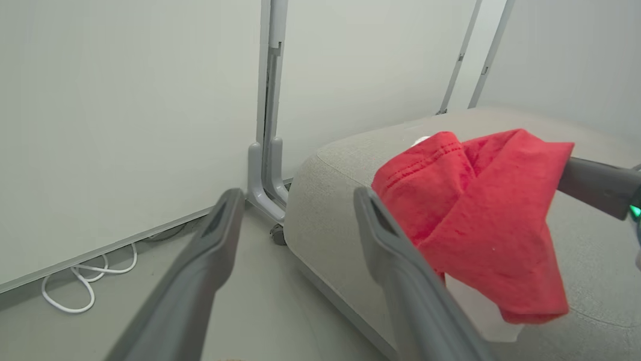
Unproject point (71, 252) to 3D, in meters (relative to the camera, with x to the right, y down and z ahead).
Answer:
(-0.518, 0.151, 0.576)

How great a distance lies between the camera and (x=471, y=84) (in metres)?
1.353

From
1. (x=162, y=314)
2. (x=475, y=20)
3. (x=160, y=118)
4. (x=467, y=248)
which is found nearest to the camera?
(x=162, y=314)

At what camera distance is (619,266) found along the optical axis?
35.5cm

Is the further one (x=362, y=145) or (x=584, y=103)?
(x=584, y=103)

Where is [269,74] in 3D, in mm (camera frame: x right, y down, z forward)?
(-129, -273, 745)

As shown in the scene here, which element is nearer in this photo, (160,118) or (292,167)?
(160,118)

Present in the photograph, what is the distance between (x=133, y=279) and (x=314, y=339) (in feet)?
1.413

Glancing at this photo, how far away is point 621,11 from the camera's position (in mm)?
944

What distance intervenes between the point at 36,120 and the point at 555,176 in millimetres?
665

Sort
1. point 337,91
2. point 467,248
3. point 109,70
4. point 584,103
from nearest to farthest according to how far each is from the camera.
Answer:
1. point 467,248
2. point 109,70
3. point 337,91
4. point 584,103

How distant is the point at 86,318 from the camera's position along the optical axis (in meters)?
0.556

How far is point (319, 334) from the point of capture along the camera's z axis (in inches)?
23.95

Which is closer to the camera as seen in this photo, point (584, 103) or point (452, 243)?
point (452, 243)

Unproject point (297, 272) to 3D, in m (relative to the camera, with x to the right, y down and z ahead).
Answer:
(-0.057, 0.231, 0.745)

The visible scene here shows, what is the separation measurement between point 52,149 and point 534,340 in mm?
756

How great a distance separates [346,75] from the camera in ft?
3.066

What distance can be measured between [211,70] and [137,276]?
1.653 feet

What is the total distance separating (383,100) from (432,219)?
1.037 m

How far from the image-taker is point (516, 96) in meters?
1.248

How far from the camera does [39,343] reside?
499 mm

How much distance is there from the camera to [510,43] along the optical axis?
1209mm

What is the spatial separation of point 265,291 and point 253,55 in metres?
0.558
